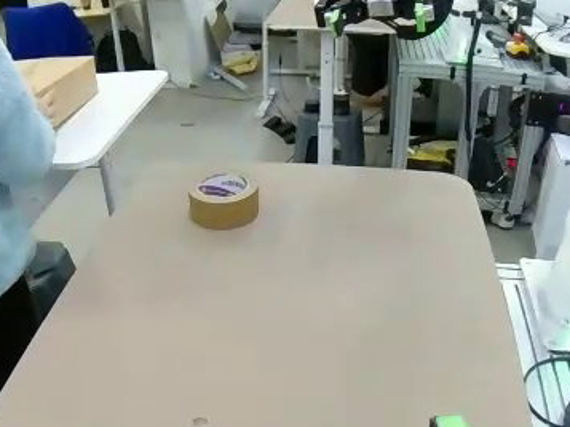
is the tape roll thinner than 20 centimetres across yes
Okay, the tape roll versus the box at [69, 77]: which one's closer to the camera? the tape roll
